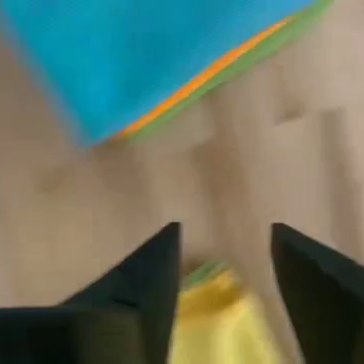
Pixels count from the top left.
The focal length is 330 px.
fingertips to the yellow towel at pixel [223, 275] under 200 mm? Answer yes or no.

Yes

